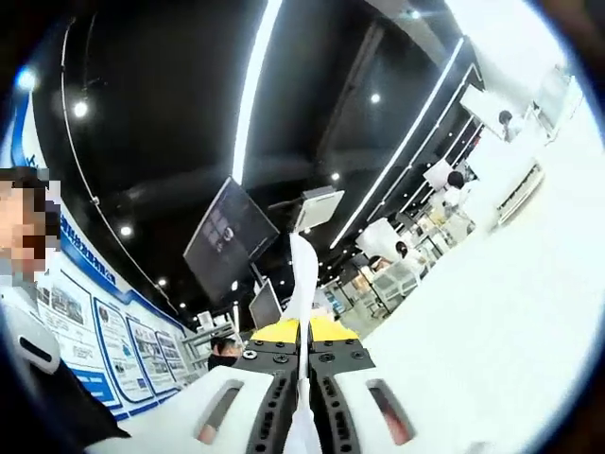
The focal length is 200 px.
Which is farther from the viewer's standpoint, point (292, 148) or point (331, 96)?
point (292, 148)

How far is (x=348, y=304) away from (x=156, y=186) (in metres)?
4.863

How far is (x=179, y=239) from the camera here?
273.2 cm

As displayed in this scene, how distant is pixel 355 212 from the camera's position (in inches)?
202.57

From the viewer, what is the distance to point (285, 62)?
1.646 meters

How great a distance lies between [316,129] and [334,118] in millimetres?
311

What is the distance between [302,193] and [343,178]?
102.4 centimetres

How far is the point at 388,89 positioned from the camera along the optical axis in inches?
97.31

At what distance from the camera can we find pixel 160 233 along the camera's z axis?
2407mm

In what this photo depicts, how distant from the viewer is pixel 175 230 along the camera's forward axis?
2.559 m

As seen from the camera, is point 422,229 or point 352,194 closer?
point 422,229

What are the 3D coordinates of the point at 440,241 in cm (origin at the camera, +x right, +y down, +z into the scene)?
(290.9, 25.2, 351.8)

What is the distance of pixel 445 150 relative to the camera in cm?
479.0

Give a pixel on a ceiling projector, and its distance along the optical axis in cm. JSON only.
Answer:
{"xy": [312, 206], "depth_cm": 349.7}

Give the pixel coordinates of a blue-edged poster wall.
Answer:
[79, 312]

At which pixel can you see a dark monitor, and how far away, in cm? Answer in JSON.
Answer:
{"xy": [225, 239], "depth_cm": 87.8}

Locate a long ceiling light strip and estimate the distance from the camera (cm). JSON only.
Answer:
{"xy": [248, 90], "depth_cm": 133.3}

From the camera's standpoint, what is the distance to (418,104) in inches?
117.51

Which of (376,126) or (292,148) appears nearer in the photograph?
(292,148)

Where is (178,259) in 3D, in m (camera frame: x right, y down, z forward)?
(-2.237, 0.533, 3.023)

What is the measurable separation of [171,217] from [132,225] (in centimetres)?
63.1
